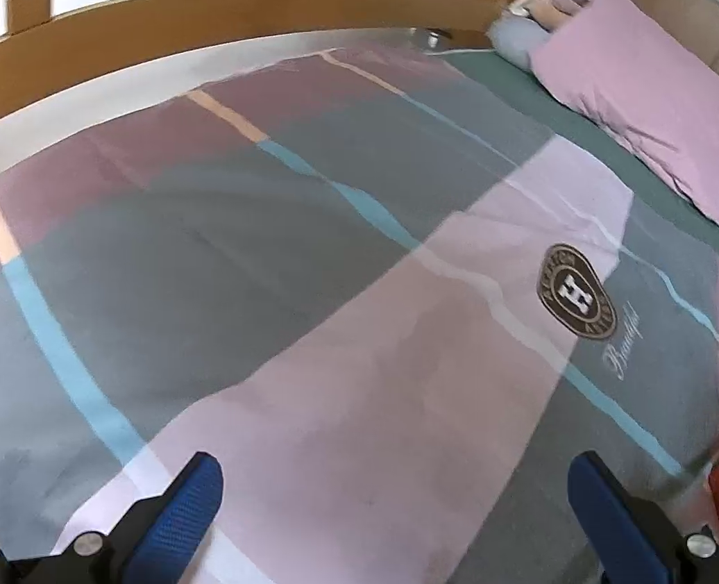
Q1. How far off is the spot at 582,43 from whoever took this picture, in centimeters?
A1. 61.0cm.

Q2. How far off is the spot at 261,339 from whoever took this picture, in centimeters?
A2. 20.6cm.

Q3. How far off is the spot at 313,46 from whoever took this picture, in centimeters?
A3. 48.3cm.

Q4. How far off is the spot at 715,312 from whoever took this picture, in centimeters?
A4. 35.7cm.

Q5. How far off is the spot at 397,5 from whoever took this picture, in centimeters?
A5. 54.4cm.

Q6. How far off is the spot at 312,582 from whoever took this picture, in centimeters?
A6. 13.8cm.

